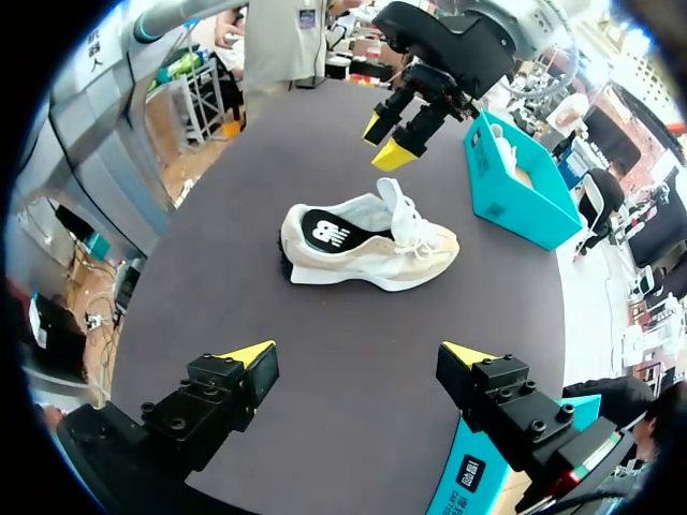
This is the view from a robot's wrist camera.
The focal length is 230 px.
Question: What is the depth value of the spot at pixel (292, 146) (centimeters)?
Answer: Around 48.3 cm

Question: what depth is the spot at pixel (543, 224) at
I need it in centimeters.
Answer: Around 41.4 cm

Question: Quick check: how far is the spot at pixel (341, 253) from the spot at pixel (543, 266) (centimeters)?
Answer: Around 53.6 cm

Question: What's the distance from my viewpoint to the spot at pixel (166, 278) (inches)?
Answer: Around 12.0 in

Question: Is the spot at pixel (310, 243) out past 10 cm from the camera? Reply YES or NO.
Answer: YES

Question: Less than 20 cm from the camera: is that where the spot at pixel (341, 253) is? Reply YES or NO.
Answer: NO

